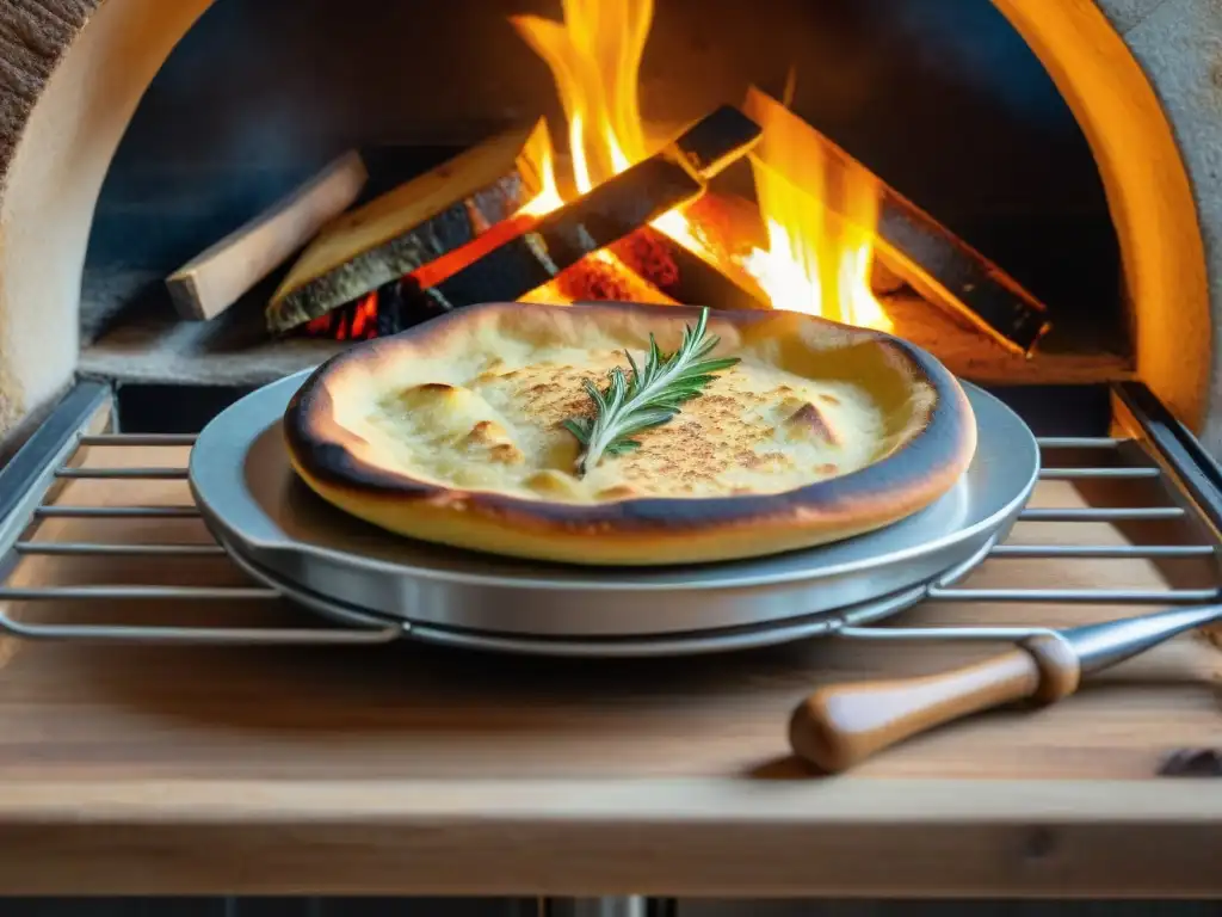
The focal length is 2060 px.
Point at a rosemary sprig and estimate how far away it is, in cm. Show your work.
Position in the image: (646, 395)
Edges: (576, 459), (718, 338)
Size in pixels = sqrt((718 - 576)**2 + (459 - 338)**2) = 187 px
Actual size ~ 7.3 cm
Distance = focal length * actual size / size in pixels = 2060 * 7.3 / 187 = 80.4 cm
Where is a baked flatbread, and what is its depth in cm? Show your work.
Position in the image: (685, 474)
Edges: (285, 430), (974, 436)
Size in pixels = sqrt((974 - 285)**2 + (436 - 430)**2) = 689 px
Actual size ~ 26.2 cm
Distance = focal length * actual size / size in pixels = 2060 * 26.2 / 689 = 78.3 cm
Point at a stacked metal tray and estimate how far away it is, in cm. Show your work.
Position in the image: (587, 594)
Edges: (214, 531), (1003, 539)
Size in pixels = sqrt((1003 - 214)**2 + (539 - 531)**2) = 789 px
Actual size ~ 27.4 cm
Distance = focal length * actual size / size in pixels = 2060 * 27.4 / 789 = 71.5 cm
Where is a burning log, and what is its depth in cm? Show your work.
Position in the image: (587, 219)
Edges: (418, 312), (758, 125)
Size in pixels = sqrt((758 - 418)**2 + (312 - 125)**2) = 388 px
Actual size ~ 20.3 cm
Distance = focal length * actual size / size in pixels = 2060 * 20.3 / 388 = 107.8 cm
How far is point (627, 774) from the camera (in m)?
0.689
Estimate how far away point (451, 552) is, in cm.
72.6
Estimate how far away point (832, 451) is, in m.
0.786
